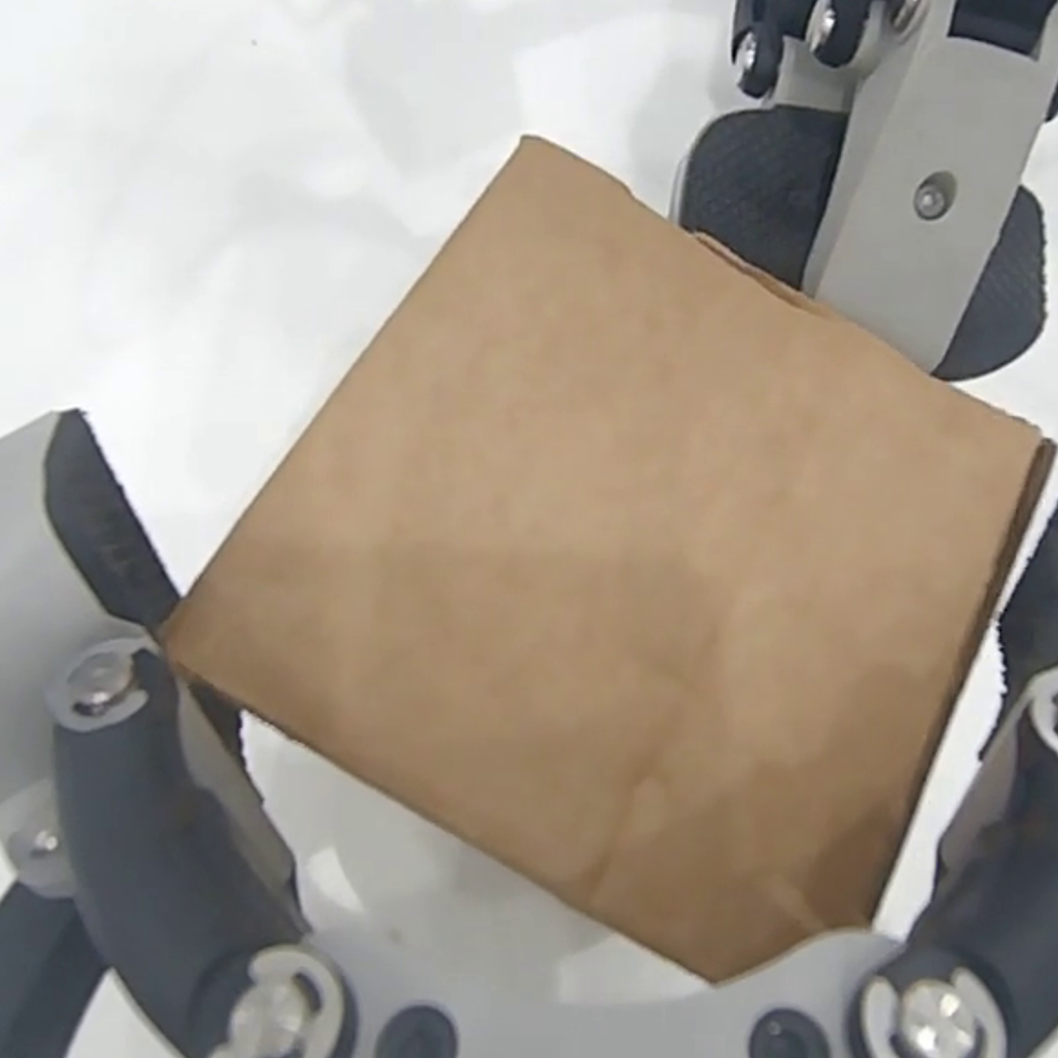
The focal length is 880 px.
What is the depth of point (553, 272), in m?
0.109
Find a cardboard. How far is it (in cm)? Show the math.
Location: (630, 564)
Edges: (337, 389), (934, 745)
Size in pixels = √((934 − 337)² + (745 − 389)²) = 695 px
Real size ≈ 7.9 cm
Depth = focal length × real size ÷ size in pixels = 880 × 7.9 ÷ 695 = 10.0 cm
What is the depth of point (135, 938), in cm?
6.3
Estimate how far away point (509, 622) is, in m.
0.092
